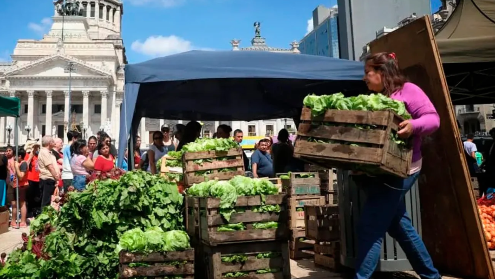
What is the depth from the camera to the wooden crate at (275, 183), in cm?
593.4
